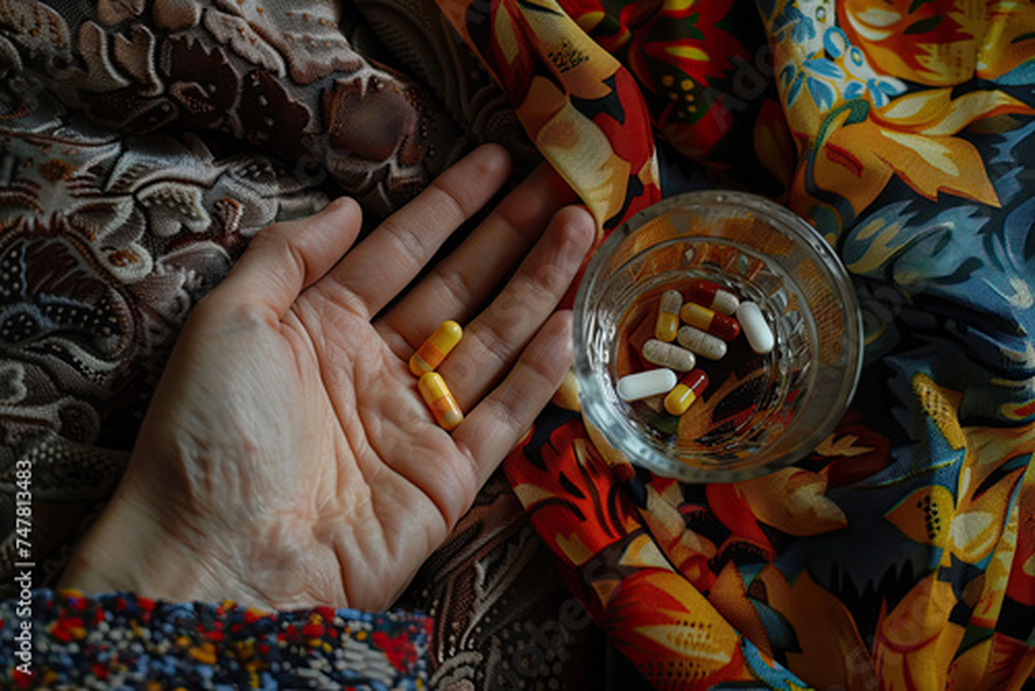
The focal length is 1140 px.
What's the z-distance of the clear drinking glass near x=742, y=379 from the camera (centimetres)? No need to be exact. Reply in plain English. Seen from the camera, the clear drinking glass near x=742, y=379 lies at a depth of 36 cm.
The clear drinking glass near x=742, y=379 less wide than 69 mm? no
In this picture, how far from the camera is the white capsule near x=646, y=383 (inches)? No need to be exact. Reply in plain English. The z-distance from the camera to the white capsule near x=646, y=383 is 14 in.
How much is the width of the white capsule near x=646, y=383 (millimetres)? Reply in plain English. The span of the white capsule near x=646, y=383 from edge to edge is 7 mm.
